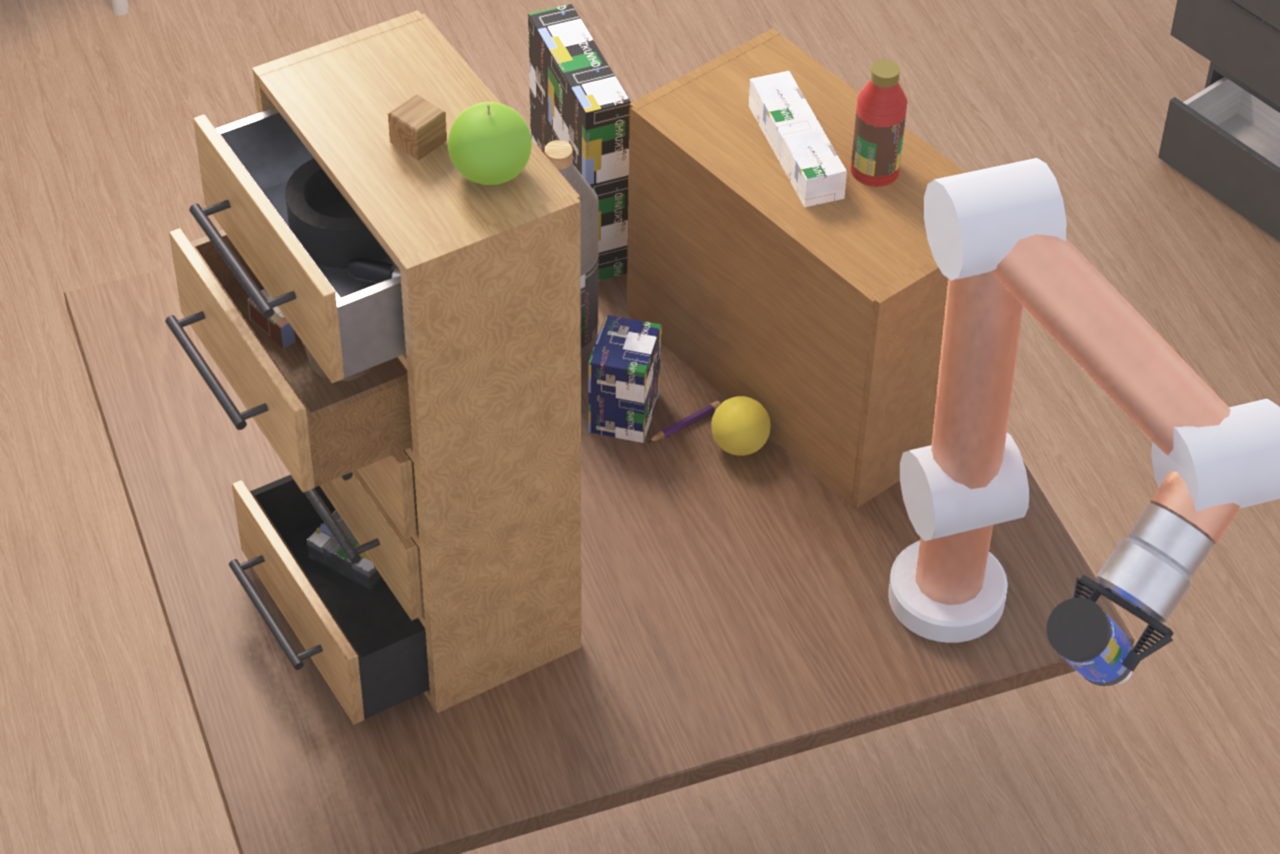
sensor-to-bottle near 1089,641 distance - 2.42 metres.
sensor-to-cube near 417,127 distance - 2.39 metres.
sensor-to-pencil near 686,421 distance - 3.06 metres.
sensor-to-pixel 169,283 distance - 3.22 metres.
